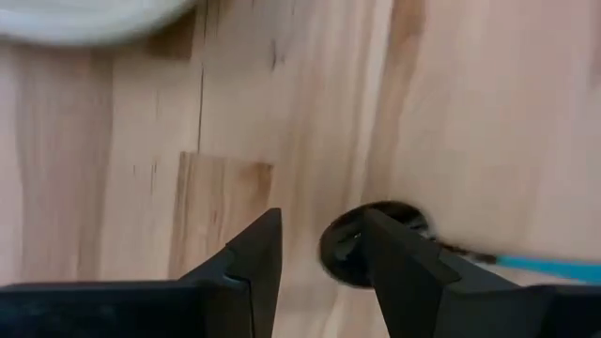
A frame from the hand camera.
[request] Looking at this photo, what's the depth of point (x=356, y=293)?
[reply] 15.9 cm.
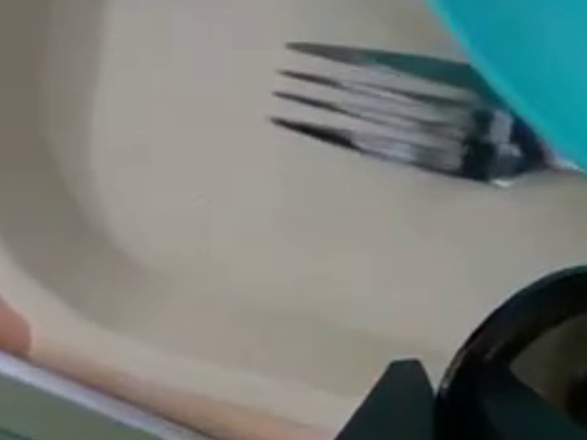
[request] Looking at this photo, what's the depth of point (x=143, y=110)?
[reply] 21.3 cm.
